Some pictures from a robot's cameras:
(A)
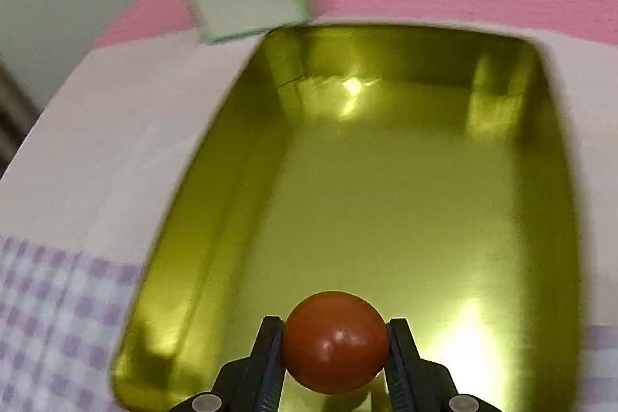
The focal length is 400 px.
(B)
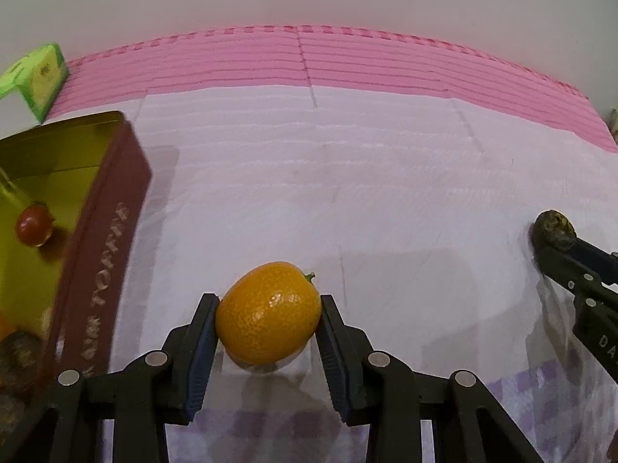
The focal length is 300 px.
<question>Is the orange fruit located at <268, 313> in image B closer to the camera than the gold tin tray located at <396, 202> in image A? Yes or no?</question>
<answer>yes</answer>
